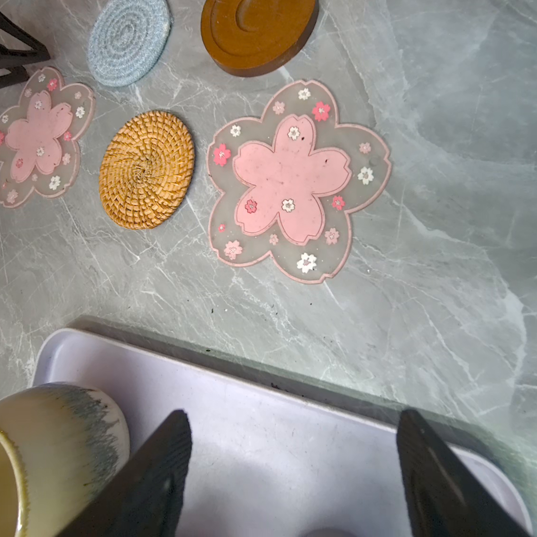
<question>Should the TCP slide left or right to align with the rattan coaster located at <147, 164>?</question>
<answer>Left</answer>
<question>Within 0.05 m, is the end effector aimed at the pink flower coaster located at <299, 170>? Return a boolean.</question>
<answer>True</answer>
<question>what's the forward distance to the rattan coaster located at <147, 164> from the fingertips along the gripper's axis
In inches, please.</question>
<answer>9.2 in</answer>
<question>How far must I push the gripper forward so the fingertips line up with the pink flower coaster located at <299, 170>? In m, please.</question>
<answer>0.191 m</answer>
